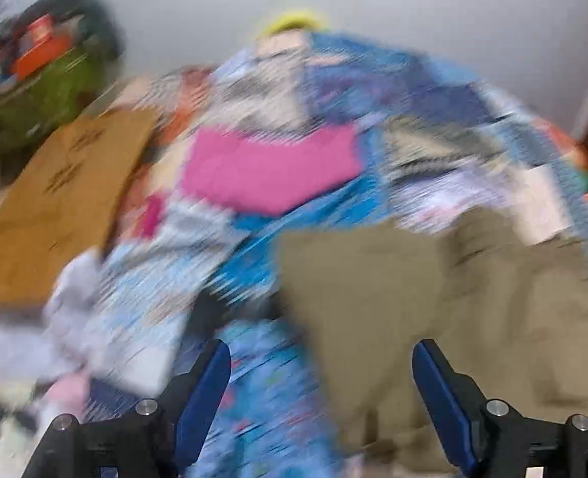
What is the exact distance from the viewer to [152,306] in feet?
0.860

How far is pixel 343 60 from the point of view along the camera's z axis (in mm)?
628

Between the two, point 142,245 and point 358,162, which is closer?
point 142,245

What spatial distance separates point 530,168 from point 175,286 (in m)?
0.572

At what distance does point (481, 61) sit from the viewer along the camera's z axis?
1351 millimetres

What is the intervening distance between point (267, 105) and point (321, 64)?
0.180 m

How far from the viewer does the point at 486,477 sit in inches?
1.55

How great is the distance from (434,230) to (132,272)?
0.298 meters

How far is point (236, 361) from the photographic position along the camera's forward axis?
0.254m

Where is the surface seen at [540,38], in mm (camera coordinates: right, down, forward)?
(1410, -1256, 1148)

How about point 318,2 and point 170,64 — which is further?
point 170,64

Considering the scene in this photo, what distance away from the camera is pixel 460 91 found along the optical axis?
0.589 meters

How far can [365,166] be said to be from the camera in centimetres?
38.5

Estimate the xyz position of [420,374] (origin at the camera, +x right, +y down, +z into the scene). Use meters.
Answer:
(0.041, 0.044, 0.090)

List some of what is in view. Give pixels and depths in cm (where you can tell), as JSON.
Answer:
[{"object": "pants", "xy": [463, 323]}, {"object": "flat brown cardboard sheet", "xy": [58, 210], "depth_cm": 41.9}, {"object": "pink cloth", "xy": [268, 169], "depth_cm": 43.4}]

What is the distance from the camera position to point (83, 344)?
269 mm

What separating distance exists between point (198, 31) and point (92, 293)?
55.14 inches
